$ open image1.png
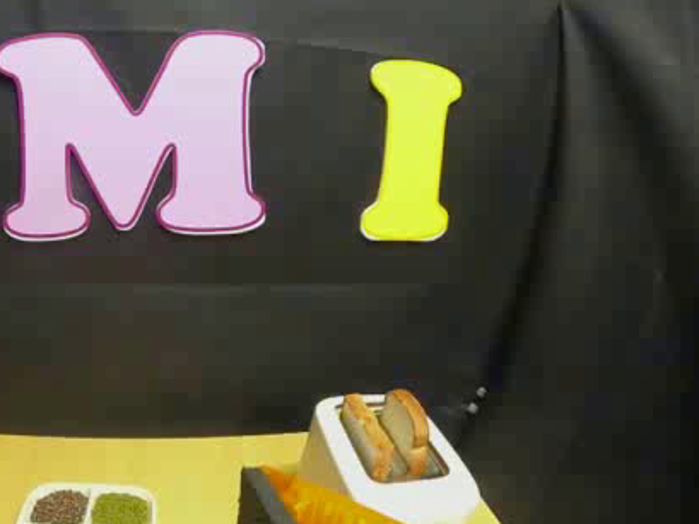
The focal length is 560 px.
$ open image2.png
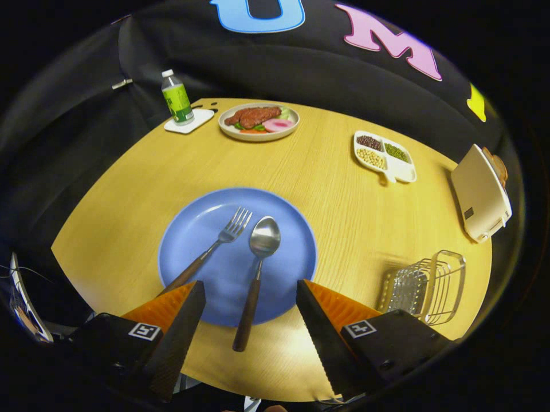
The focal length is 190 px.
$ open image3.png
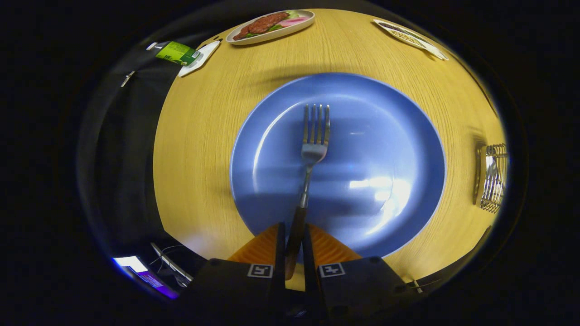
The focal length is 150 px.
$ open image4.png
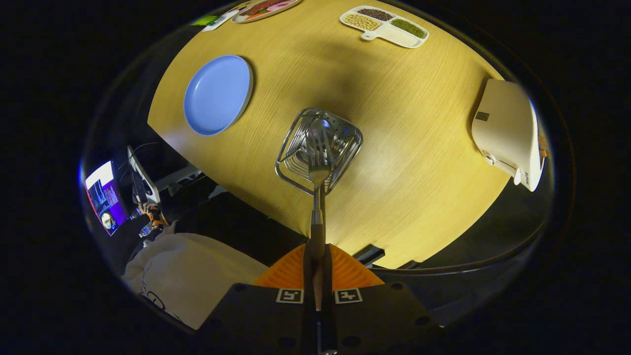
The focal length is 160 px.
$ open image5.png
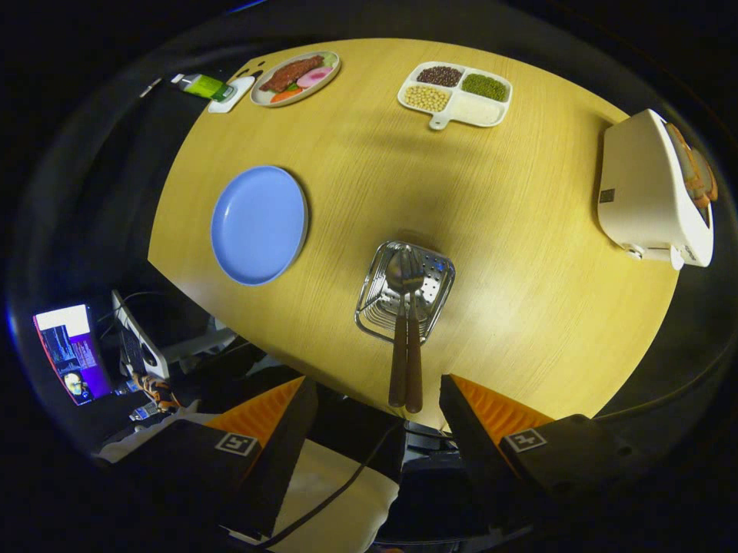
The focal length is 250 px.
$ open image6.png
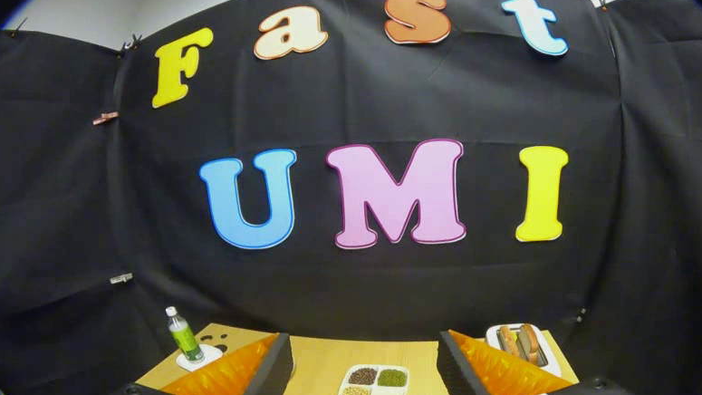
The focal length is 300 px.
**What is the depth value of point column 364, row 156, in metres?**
0.781

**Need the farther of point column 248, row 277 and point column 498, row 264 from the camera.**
point column 248, row 277

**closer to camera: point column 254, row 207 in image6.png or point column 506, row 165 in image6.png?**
point column 506, row 165 in image6.png

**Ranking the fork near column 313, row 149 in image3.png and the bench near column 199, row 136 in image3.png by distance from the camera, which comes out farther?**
bench

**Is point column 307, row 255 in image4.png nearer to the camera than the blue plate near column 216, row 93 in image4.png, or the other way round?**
point column 307, row 255 in image4.png

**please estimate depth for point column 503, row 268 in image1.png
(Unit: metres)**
0.991

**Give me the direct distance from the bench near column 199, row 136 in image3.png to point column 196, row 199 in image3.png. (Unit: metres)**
0.113

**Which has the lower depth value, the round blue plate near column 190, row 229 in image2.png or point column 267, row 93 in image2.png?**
round blue plate near column 190, row 229 in image2.png

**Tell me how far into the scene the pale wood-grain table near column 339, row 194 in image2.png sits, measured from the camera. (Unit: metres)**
0.300

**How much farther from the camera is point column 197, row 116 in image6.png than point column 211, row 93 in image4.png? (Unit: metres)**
0.642

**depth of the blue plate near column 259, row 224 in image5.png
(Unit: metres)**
0.369

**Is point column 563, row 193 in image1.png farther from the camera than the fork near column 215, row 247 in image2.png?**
Yep.

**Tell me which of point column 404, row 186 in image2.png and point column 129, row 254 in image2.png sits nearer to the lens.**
point column 129, row 254 in image2.png

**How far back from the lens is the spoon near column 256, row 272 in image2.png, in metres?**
0.211

